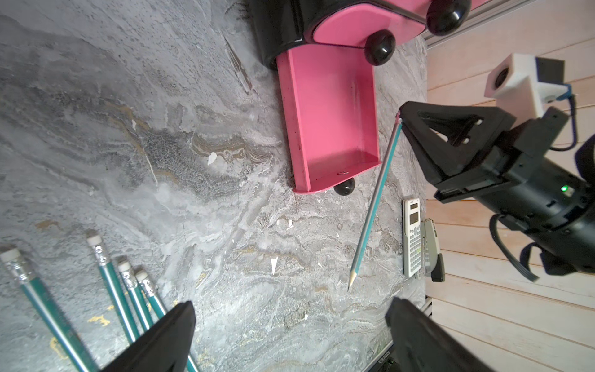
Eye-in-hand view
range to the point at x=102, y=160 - 15 cm
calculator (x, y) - x=412, y=238
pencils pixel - x=115, y=290
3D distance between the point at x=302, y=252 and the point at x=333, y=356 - 17 cm
